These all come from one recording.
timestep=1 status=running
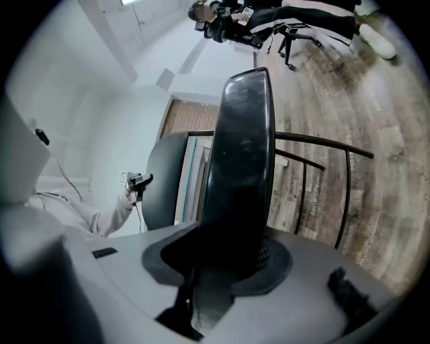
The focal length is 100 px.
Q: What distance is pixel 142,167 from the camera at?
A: 4.1ft or so.
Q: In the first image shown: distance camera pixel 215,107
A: It's roughly 5.0ft from the lens.
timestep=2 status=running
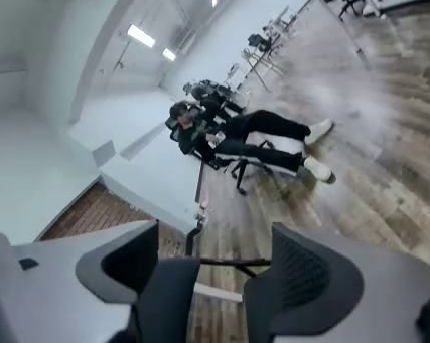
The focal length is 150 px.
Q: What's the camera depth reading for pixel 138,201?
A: Estimated at 5.8ft.
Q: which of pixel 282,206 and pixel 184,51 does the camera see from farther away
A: I'd go with pixel 184,51.
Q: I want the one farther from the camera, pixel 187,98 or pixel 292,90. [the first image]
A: I think pixel 187,98.
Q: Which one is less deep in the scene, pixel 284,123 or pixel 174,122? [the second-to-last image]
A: Pixel 284,123.
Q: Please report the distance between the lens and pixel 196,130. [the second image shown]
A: It's 5.2ft away.
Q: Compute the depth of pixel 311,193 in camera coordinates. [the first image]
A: Depth: 1.6ft.
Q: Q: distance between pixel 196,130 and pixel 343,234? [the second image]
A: Straight line: 4.9ft.
